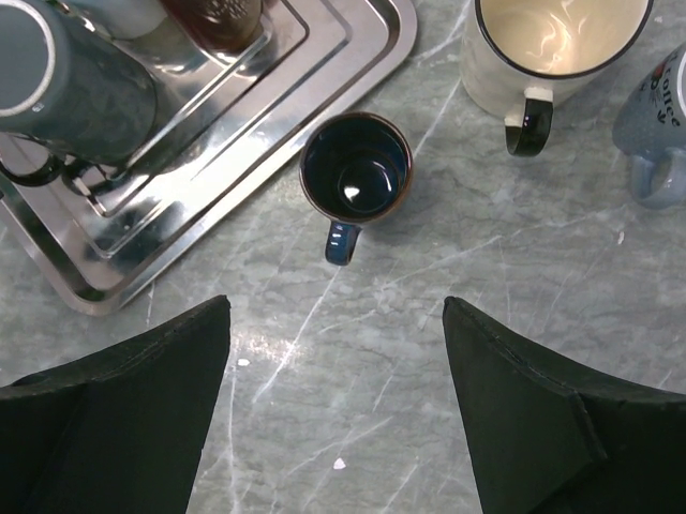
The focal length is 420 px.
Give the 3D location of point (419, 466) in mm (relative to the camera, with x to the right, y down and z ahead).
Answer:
(51, 158, 313)

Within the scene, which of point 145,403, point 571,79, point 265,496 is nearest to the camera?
point 145,403

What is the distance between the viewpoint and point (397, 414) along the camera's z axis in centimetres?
31.4

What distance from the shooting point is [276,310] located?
12.73 inches

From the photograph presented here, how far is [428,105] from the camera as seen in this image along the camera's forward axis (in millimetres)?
308

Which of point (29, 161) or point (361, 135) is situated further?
point (29, 161)

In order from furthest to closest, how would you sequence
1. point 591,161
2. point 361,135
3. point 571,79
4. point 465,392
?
1. point 591,161
2. point 361,135
3. point 571,79
4. point 465,392

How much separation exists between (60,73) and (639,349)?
41.8 centimetres

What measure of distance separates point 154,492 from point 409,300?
0.773ft

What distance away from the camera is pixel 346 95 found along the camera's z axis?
308mm

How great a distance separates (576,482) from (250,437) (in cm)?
30.6

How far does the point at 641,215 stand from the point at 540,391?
28.4cm

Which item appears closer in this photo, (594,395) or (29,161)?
(594,395)

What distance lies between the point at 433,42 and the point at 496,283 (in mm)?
182

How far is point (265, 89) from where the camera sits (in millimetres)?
320

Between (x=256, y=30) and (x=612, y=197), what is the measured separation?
0.289 m

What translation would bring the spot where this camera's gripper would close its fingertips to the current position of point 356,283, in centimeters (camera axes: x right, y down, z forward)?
(0.9, 0.3, 16.7)

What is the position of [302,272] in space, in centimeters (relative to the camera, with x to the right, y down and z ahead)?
(-3.7, 1.3, 32.0)

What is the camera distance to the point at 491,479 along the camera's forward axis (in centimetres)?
9.8

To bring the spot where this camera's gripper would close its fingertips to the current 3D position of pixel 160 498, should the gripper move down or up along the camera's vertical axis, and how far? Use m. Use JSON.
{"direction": "down", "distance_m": 0.038}

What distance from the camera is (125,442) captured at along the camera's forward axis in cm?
8.2

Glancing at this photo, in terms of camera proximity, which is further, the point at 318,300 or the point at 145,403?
the point at 318,300

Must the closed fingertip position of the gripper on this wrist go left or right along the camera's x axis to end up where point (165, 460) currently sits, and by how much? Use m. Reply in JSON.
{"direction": "left", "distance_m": 0.039}

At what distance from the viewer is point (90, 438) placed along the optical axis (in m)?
0.071

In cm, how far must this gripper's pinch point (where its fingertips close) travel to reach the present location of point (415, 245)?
17.2

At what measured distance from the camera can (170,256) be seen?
1.072ft

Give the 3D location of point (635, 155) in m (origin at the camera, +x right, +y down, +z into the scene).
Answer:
(0.185, -0.065, 0.272)
